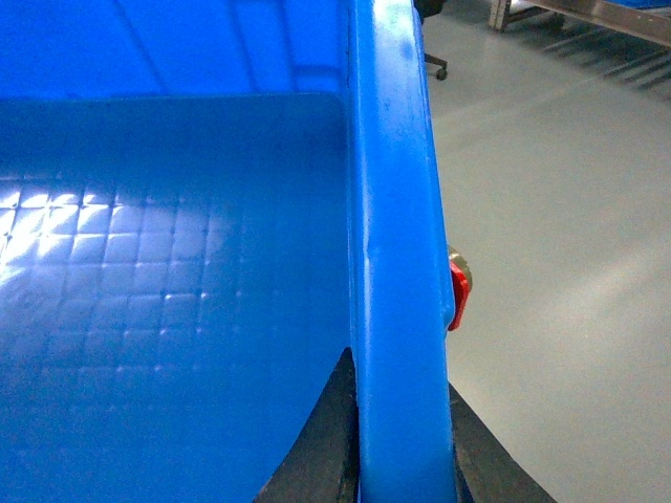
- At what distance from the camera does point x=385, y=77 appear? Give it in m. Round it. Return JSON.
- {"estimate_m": 0.10}
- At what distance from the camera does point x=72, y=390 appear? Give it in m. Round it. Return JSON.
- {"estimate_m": 0.23}
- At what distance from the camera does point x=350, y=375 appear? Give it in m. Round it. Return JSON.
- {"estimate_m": 0.08}
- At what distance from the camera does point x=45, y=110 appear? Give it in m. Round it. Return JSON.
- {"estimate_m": 0.30}
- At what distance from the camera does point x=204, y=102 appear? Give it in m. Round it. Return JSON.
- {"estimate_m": 0.29}
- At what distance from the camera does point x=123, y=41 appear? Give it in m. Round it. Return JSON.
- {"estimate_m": 0.25}
